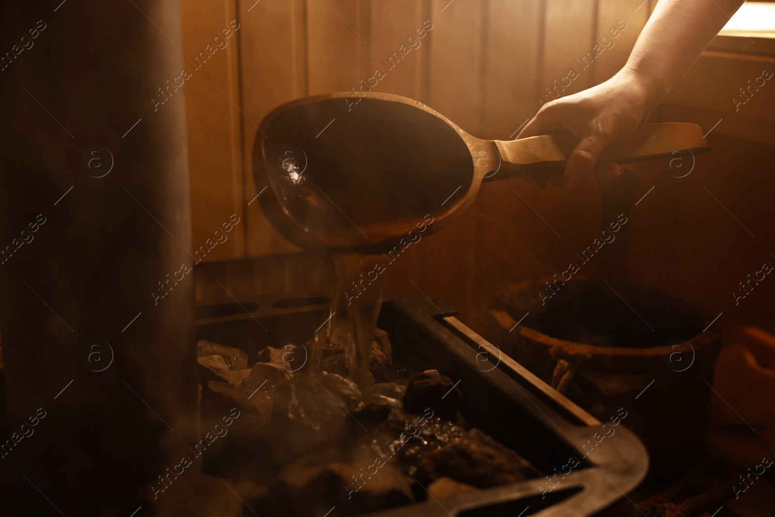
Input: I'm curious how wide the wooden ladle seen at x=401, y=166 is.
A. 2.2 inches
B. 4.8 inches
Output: B
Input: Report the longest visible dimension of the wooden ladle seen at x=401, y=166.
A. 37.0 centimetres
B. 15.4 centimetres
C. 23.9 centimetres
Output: A
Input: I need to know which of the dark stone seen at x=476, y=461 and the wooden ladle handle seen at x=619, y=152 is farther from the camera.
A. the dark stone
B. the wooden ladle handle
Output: B
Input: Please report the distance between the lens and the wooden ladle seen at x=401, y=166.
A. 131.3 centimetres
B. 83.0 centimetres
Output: B
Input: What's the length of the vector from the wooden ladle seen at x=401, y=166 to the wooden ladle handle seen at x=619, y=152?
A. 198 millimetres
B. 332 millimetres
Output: A
